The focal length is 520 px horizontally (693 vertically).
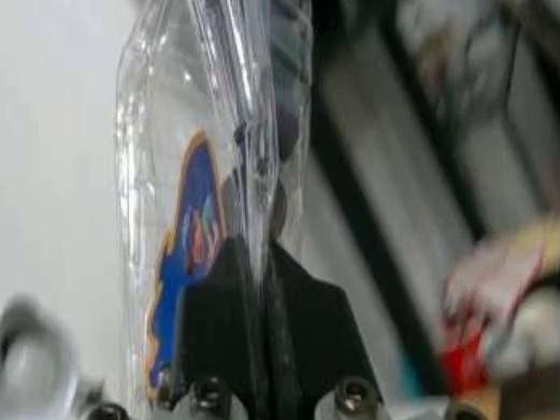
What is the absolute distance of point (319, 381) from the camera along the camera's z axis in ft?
0.318

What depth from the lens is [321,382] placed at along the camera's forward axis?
97 millimetres

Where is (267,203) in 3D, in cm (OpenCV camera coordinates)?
(-0.4, -0.1, 14.0)

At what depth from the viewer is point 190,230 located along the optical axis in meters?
0.151

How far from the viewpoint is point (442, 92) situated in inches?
48.44

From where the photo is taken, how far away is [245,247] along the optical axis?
0.132 metres

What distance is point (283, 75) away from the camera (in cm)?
16.0

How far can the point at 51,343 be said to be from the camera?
0.573 meters

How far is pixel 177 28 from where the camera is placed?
160mm

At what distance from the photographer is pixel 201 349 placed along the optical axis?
101mm
